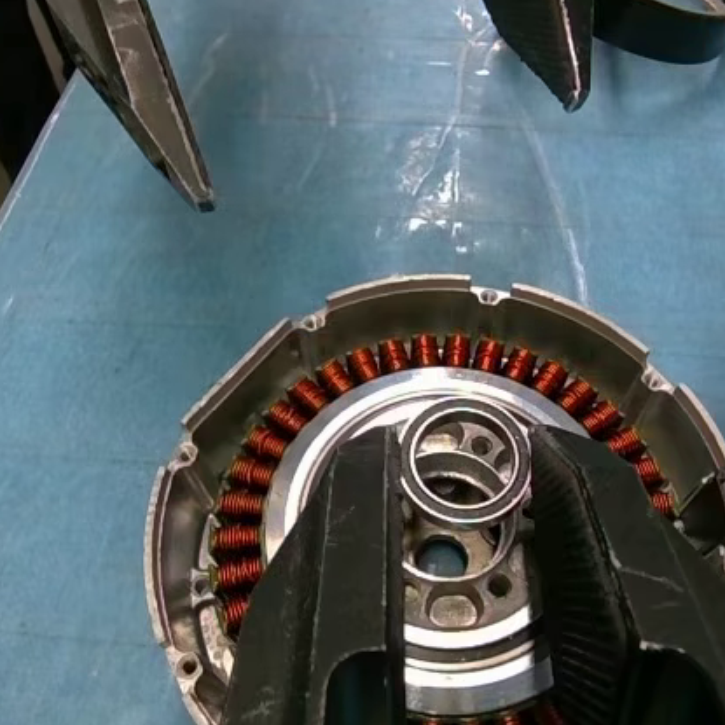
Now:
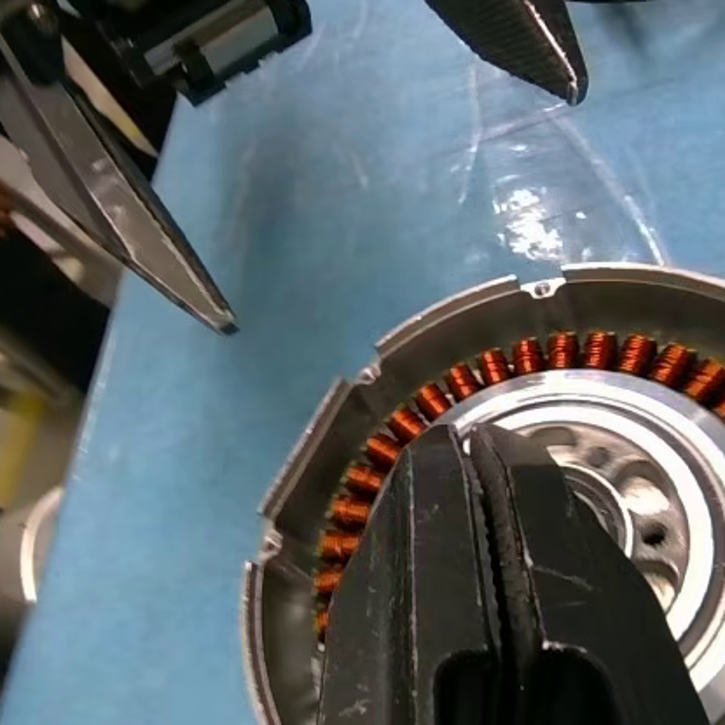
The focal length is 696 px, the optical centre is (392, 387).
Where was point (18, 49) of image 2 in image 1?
out of view
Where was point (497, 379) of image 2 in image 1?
[426, 363]
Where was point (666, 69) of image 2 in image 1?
[633, 123]
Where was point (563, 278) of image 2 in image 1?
[509, 293]
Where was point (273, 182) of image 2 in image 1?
[240, 83]
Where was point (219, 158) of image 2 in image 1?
[187, 33]
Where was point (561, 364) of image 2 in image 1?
[485, 367]
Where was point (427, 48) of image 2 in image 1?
[427, 7]
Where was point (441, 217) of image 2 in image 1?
[399, 183]
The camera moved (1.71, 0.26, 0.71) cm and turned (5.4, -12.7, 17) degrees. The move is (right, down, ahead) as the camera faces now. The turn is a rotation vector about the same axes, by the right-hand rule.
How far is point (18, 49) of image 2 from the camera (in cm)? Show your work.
Same point in image 1: out of view, so can't triangulate
Depth ≈ 12.9 cm
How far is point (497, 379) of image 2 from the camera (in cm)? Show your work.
Same point in image 1: (426, 363)
Lens distortion: small
With the camera's turn undone = (426, 363) rotated by (-5.4, 12.7, -17) degrees = (584, 396)
Shift in x = 584 - 497 = 87 px
Pixels from centre = 584 - 392 = 192 px
Depth = (focal length · move right - pixels from centre · move ahead) / shift = (696 · 1.71 - 192 · 0.71) / 87 = (1190.16 - 136.32) / 87 = 1053.84 / 87 = 12.1 cm
